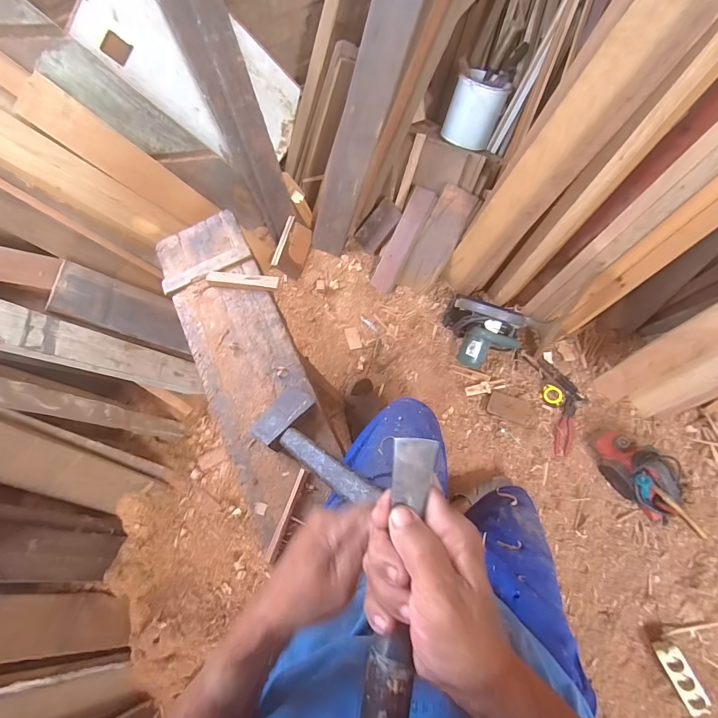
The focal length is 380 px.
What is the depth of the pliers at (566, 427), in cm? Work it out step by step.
Edges: (568, 397), (561, 456)
Real span across the view ≈ 18.9 cm
Span in pixels = sqrt((568 - 561)^2 + (456 - 397)^2) = 59 px
Distance from the camera = focal length * real span / span in pixels = 380 * 18.9 / 59 = 121.7 cm
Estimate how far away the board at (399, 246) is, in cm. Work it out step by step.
Edges: (426, 188), (377, 290)
Real span across the view ≈ 40.2 cm
Span in pixels = sqrt((426 - 377)^2 + (290 - 188)^2) = 113 px
Distance from the camera = focal length * real span / span in pixels = 380 * 40.2 / 113 = 135.2 cm
